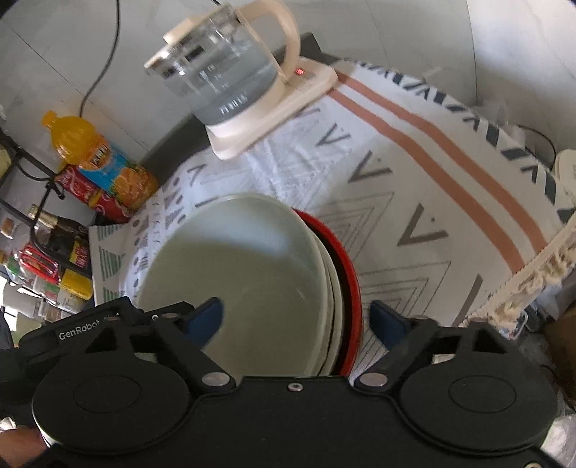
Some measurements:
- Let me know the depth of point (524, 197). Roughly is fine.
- 0.17m
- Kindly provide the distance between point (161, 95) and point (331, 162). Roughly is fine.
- 0.37m
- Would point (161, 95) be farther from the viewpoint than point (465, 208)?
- yes
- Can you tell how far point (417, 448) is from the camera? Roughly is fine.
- 0.03m
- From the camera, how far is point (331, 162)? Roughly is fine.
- 0.29m
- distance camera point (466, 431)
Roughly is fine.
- 0.03m
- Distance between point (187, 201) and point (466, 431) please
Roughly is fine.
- 0.42m
